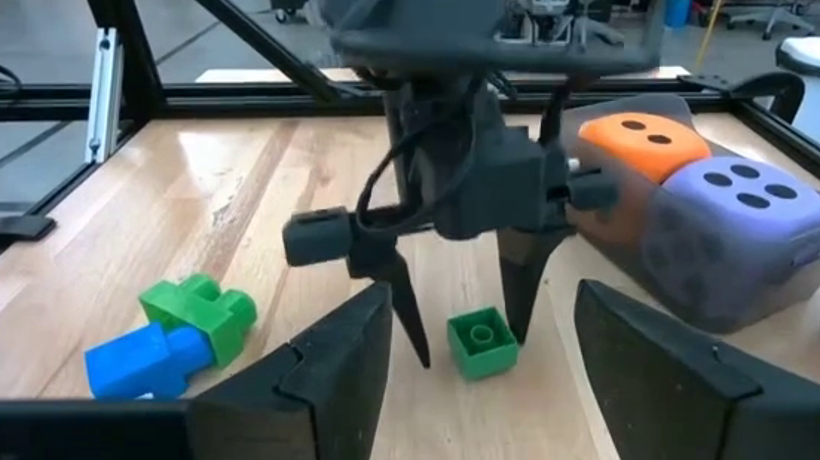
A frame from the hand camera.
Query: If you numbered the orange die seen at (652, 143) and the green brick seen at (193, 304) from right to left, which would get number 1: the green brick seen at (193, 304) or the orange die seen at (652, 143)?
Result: the orange die
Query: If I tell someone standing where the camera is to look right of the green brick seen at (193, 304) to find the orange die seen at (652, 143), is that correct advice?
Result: yes
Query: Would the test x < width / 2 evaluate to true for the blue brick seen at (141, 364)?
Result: yes
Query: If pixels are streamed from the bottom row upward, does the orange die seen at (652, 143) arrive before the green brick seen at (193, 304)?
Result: no
